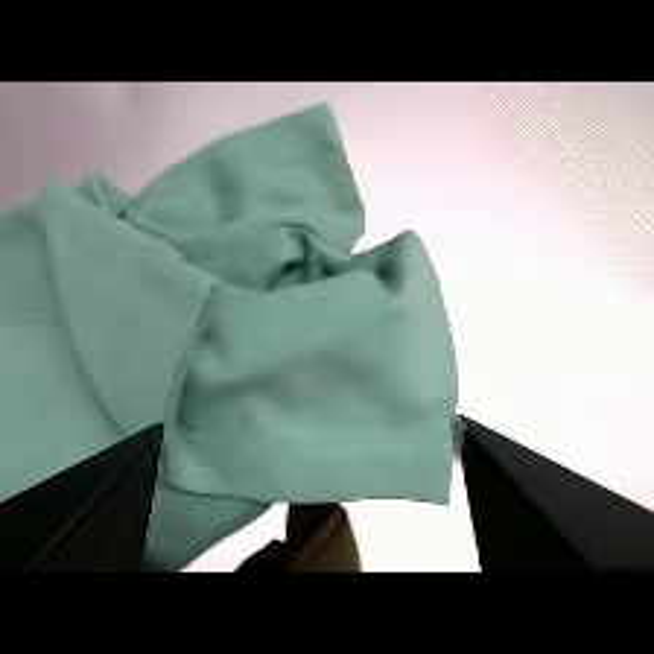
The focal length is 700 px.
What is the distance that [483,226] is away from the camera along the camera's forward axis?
24.7cm

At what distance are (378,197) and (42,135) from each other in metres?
0.15

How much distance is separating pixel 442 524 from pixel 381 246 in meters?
0.10

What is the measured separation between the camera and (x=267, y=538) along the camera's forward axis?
0.25 m

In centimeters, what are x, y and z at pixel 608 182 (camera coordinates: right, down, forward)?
(10.3, -5.3, 23.7)

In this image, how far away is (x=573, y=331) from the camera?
0.23 m

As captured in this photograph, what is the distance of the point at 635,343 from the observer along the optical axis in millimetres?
229

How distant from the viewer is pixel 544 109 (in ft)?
0.81

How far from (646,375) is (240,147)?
0.16 metres

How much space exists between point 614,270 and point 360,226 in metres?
0.09

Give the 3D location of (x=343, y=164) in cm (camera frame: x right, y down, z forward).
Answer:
(1.4, -6.5, 26.2)

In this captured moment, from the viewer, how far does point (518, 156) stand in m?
0.25

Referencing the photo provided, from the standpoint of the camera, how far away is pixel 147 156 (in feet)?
0.95

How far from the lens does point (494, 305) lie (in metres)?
0.24

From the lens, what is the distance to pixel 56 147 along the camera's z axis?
0.30m

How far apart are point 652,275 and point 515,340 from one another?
4.8cm

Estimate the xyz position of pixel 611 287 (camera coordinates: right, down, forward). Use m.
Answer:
(0.102, -0.017, 0.233)

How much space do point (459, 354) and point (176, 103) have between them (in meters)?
0.15
